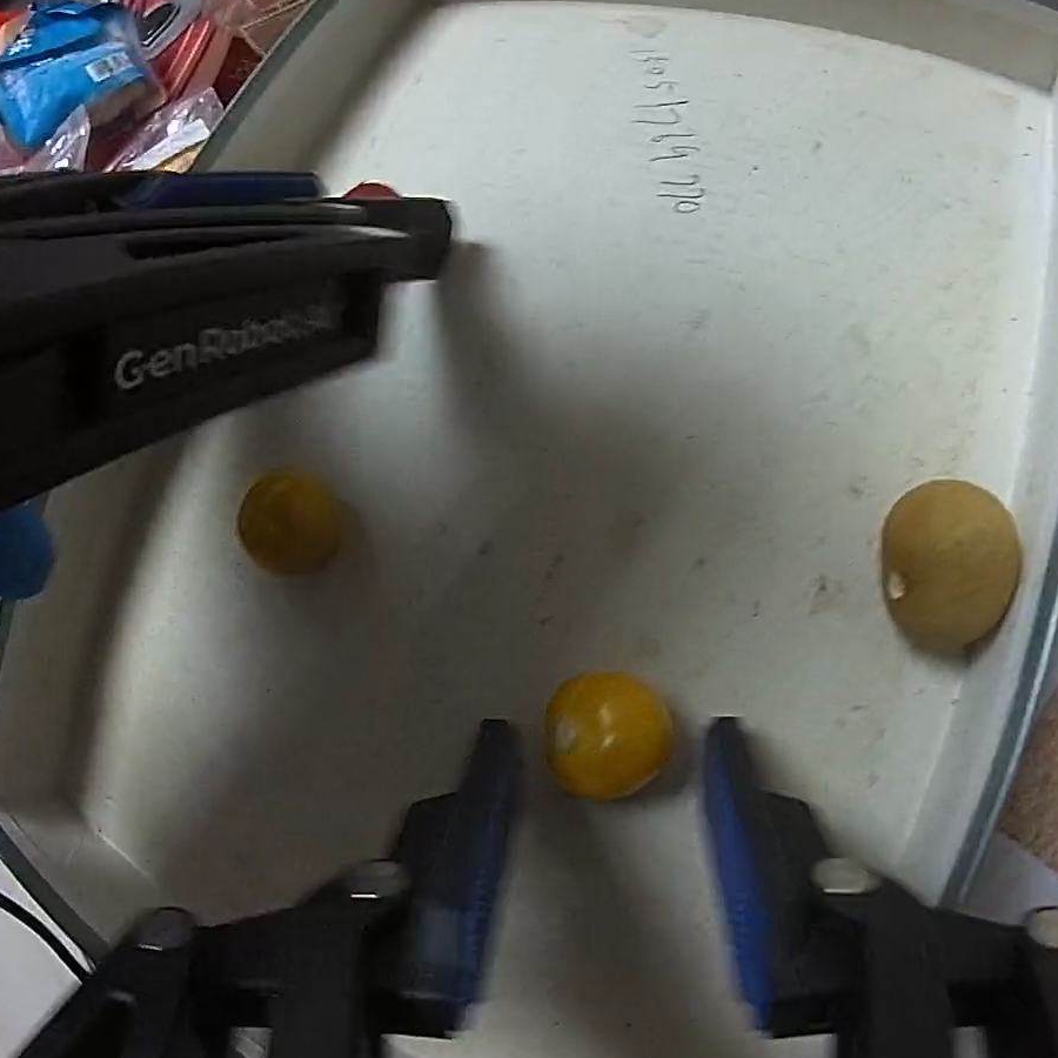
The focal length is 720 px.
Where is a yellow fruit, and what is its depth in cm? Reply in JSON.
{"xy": [607, 721], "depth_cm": 11.6}
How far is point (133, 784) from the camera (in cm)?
15.4
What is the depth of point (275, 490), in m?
0.136
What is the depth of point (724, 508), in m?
0.135
